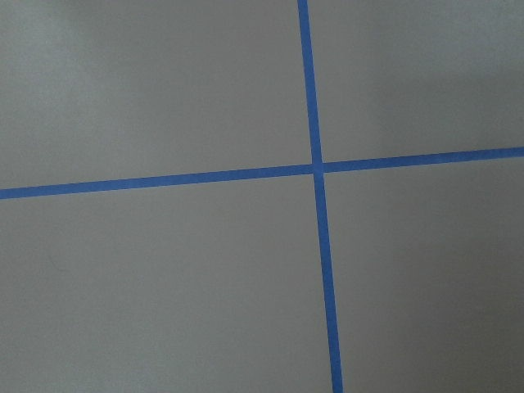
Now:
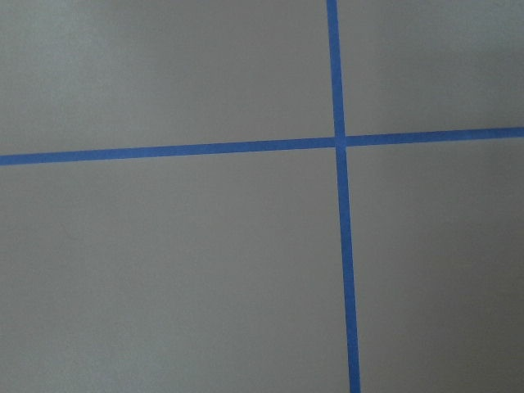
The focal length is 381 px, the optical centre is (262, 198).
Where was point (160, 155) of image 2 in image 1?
[145, 185]
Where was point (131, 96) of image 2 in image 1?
[115, 129]
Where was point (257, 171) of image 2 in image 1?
[238, 199]
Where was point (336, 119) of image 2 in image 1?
[313, 147]
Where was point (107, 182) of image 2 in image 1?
[94, 214]
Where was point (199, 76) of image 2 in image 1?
[180, 109]
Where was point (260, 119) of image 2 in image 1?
[240, 149]
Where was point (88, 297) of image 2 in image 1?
[76, 327]
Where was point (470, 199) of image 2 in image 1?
[444, 220]
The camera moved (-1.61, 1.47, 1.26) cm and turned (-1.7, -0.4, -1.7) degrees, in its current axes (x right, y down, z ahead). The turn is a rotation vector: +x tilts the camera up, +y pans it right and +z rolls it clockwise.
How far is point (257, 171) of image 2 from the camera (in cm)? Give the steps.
In image 1: (238, 199)
Lens distortion: small
With the camera's turn undone = (238, 199) rotated by (1.7, 0.4, 1.7) degrees = (241, 187)
Shift in x = 241 − 257 = -16 px
Pixels from centre = 241 − 262 = -21 px
Depth = (focal length × move right − pixels from centre × move ahead) / shift = (381 × (-1.61) − (-21) × 1.26) / (-16) = (-613.41 − (-26.46)) / (-16) = -586.95 / (-16) = 36.7 cm
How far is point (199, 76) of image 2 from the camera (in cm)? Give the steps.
In image 1: (180, 109)
Lens distortion: small
With the camera's turn undone = (180, 109) rotated by (1.7, 0.4, 1.7) degrees = (185, 95)
Shift in y = 95 − 76 = 19 px
Pixels from centre = 95 − 198 = -103 px
Depth = (focal length × move down − pixels from centre × move ahead) / shift = (381 × 1.47 − (-103) × 1.26) / 19 = (560.07 − (-129.78)) / 19 = 689.85 / 19 = 36.3 cm
